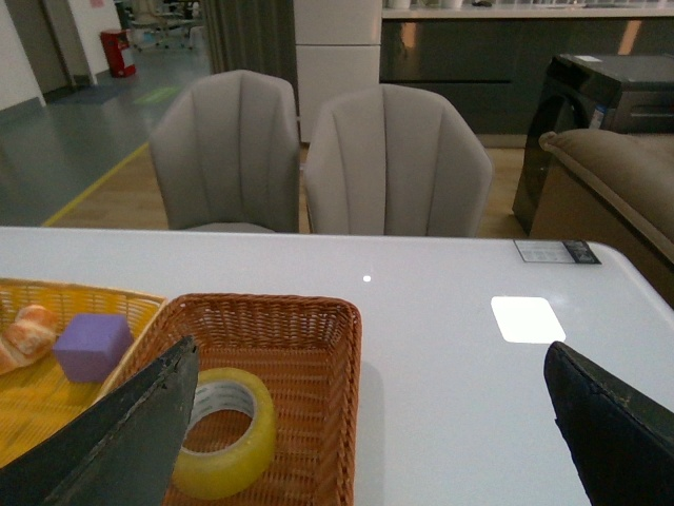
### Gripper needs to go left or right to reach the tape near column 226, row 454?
left

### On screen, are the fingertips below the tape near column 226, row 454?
nope

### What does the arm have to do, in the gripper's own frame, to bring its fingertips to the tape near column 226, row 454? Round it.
left 11 centimetres; down 26 centimetres; forward 15 centimetres

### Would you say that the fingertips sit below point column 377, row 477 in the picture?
nope

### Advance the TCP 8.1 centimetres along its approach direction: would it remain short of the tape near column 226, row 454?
yep

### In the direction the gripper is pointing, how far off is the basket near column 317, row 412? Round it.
24 centimetres

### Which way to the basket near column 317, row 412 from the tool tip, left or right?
left

